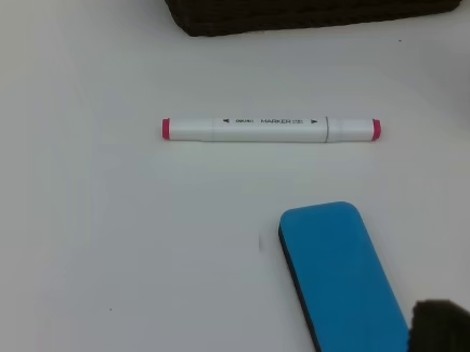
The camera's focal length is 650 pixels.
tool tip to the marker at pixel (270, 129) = 34 cm.
